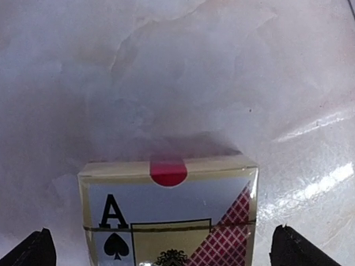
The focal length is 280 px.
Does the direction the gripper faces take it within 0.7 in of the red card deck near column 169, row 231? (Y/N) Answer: Y
